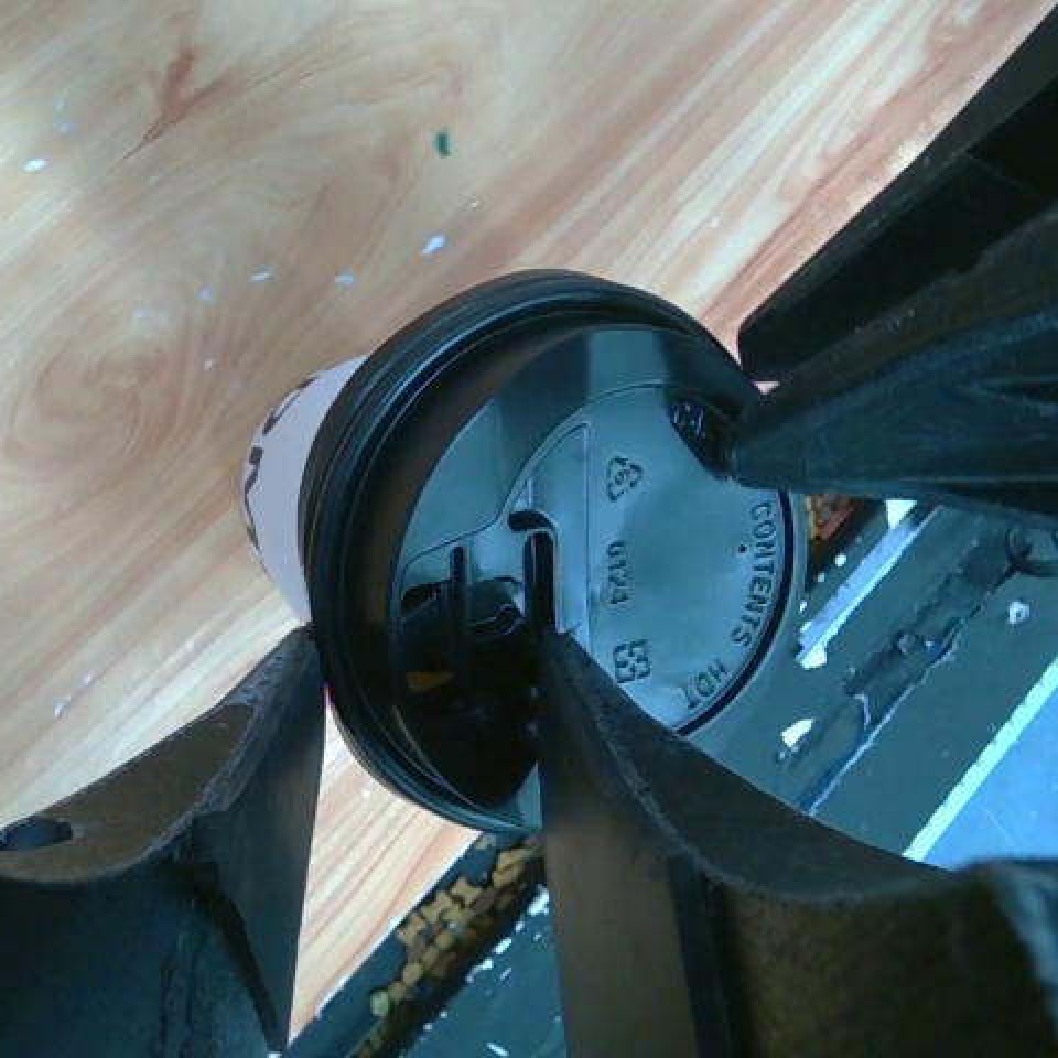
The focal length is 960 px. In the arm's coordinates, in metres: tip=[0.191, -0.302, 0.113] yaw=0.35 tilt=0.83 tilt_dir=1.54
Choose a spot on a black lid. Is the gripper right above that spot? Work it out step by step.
Black lid: pixel (594, 508)
Going straight down, the gripper lands at: (431, 649)
Error right in the image: about 0.020 m
Error up in the image: about 0.023 m
Image right, in the arm's axes = (cos(yaw), sin(yaw)) = (cos(0.35), sin(0.35)) = (0.939, 0.343)
Image up, in the arm's axes = (-sin(yaw), cos(yaw)) = (-0.343, 0.939)
Move = error right * image right + error up * image up = 0.020 * (0.939, 0.343) + 0.023 * (-0.343, 0.939) = (0.011, 0.028) m
New position = tip + move = (0.191, -0.302) + (0.011, 0.028) = (0.202, -0.274) m
Length of the move = sqrt(0.011^2 + 0.028^2) = 0.030 m
Lined up (within 0.02 m)? 0.030 >= 0.02, so no
